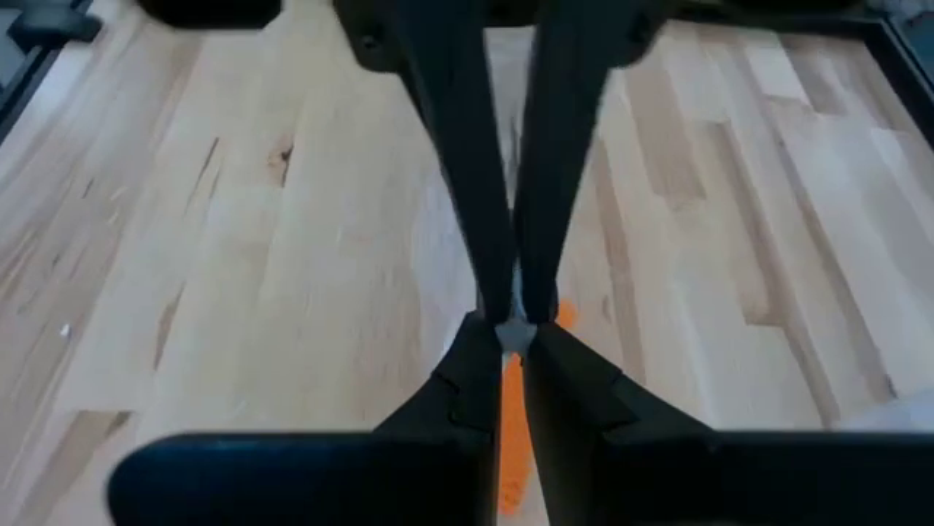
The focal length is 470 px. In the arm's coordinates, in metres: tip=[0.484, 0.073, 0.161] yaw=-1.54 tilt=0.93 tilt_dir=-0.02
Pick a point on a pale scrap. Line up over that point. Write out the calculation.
Pale scrap: pixel (510, 336)
Where the gripper would land: (510, 340)
Error right in the picture ~ -0.003 m
Error up in the picture ~ -0.005 m
Picture right, in the arm's axes = (cos(yaw), sin(yaw)) = (cos(-1.54), sin(-1.54)) = (0.031, -1.000)
Picture up, in the arm's axes = (-sin(yaw), cos(yaw)) = (1.000, 0.031)
Move = error right * picture right + error up * picture up = -0.003 * (0.031, -1.000) + (-0.005) * (1.000, 0.031) = (-0.005, 0.003) m
New position = tip + move = (0.484, 0.073) + (-0.005, 0.003) = (0.479, 0.076) m
Length of the move = sqrt((-0.005)**2 + 0.003**2) = 0.006 m
Already lined up (within 0.02 m)? 0.006 < 0.02, so yes
